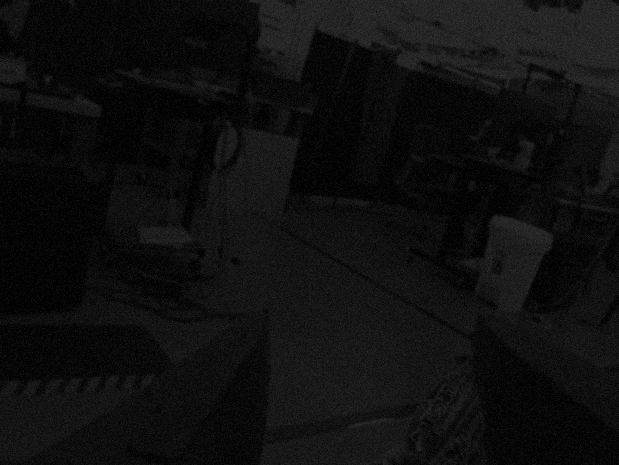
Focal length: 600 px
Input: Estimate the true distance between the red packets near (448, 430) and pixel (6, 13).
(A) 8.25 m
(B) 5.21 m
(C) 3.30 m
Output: (C)
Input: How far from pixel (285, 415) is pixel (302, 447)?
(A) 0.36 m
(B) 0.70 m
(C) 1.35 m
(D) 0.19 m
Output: (D)
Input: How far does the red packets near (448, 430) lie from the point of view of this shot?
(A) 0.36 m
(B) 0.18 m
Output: (A)
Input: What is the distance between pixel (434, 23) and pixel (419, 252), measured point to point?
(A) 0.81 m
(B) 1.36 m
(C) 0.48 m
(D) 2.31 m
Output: (D)
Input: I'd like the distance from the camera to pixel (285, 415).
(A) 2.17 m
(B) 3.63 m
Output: (A)
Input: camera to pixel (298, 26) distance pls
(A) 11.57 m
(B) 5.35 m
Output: (B)
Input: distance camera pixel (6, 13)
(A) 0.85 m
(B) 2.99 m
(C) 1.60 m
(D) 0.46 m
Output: (B)
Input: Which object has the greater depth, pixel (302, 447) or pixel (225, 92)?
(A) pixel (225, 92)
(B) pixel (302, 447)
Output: (A)
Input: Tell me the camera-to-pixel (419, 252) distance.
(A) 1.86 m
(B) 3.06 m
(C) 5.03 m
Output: (C)
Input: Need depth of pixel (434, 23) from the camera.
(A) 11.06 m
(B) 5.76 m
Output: (B)
